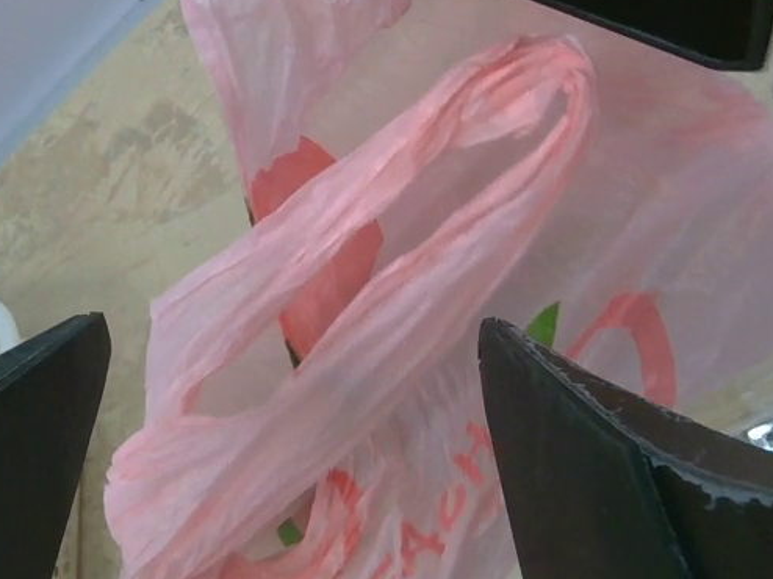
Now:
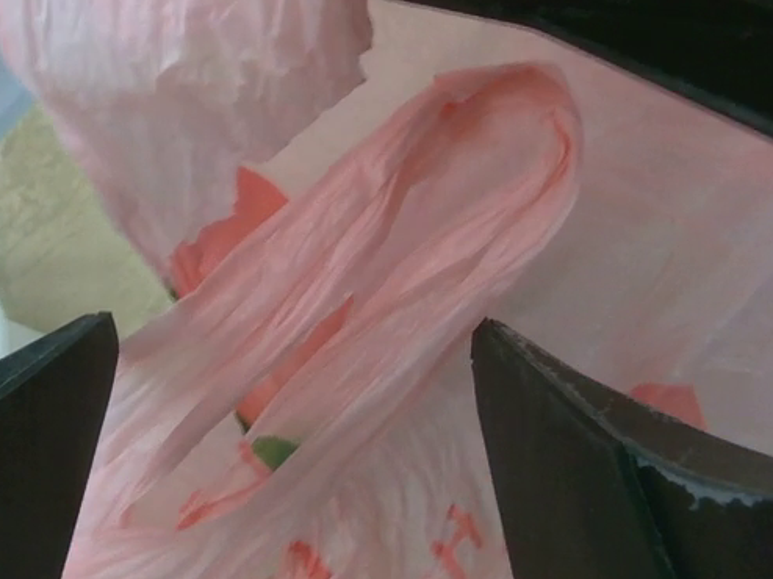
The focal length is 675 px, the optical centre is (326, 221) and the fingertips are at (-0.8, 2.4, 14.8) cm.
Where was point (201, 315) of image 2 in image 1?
[263, 247]
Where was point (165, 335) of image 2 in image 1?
[238, 256]
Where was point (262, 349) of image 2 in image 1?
[311, 265]
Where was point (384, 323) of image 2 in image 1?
[415, 277]
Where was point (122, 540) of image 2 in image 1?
[178, 425]
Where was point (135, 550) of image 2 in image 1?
[189, 431]
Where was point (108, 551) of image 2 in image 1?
[166, 434]
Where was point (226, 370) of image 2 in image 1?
[281, 282]
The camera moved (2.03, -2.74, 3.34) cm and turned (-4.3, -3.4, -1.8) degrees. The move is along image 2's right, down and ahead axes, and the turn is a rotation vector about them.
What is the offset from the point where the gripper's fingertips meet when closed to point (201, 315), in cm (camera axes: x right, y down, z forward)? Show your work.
In image 1: (263, 247)
Lens distortion: small
Without the rotation = (263, 247) rotated by (4.3, 3.4, 1.8) degrees = (303, 195)
Parallax in y = 195 − 315 = -120 px
Pixels from centre = 195 − 221 = -26 px
Depth = (focal length × move down − pixels from centre × move ahead) ÷ parallax = (675 × (-2.74) − (-26) × 3.34) ÷ (-120) = (-1849.5 − (-86.84)) ÷ (-120) = -1762.66 ÷ (-120) = 14.7 cm
Right of the camera = (x − centre x) × depth ÷ focal length = (201 − 326) × 14.7 ÷ 675 = -2.7 cm
Down from the camera = (y − centre y) × depth ÷ focal length = (315 − 221) × 14.7 ÷ 675 = 2.0 cm
From the fingertips = (right, down, depth) − fingertips = (-2.7, 2.0, 14.7) − (-0.8, 2.4, 14.8) = (-1.9, -0.4, -0.1) cm
Is that point where the fingertips would close? yes
